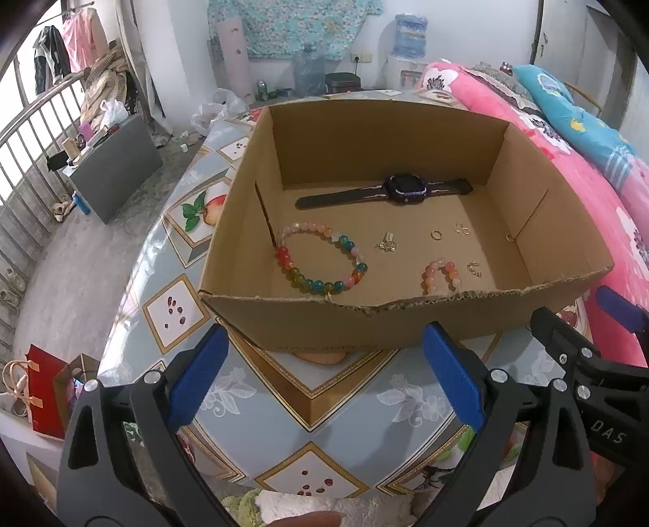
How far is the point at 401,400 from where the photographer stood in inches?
6.66

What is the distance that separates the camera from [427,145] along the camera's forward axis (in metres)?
0.262

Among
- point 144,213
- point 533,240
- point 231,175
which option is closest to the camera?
point 533,240

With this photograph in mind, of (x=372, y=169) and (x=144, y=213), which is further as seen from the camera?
(x=144, y=213)

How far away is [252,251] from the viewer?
181mm

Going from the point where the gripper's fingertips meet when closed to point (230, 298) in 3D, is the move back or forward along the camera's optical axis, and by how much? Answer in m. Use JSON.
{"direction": "back", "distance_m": 0.030}

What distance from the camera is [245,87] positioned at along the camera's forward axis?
157.9cm

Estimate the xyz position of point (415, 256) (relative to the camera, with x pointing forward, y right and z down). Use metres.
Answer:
(0.243, 0.090, -0.003)

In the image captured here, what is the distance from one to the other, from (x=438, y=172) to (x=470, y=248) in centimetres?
11.5

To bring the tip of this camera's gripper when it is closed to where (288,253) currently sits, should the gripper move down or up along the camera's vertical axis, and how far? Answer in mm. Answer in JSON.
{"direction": "up", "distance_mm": 39}

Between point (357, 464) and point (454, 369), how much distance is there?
5.32 inches

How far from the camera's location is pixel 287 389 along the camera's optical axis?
179 millimetres

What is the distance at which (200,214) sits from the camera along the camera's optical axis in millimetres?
294

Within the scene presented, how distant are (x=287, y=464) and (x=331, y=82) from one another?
6.329ft

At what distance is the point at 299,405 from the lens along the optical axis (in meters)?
0.172

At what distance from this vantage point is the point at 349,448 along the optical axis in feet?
0.491

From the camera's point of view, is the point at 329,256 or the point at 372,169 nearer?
the point at 329,256

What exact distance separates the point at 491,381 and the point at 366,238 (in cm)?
20.5

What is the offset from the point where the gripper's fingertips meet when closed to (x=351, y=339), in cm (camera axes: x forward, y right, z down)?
(2.3, 1.6, 1.7)

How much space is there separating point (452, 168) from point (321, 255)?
21.2 centimetres

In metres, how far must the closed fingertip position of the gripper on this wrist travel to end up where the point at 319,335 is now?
0.019

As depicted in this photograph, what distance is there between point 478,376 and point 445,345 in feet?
0.075

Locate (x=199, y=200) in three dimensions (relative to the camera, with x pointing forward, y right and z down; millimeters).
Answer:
(310, -178, -81)

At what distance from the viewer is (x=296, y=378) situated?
0.185m

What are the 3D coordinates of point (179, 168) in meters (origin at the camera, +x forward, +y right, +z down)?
(1.266, -0.905, -0.556)

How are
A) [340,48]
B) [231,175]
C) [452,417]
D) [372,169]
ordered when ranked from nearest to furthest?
[452,417] → [372,169] → [231,175] → [340,48]

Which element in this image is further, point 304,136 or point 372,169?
point 372,169
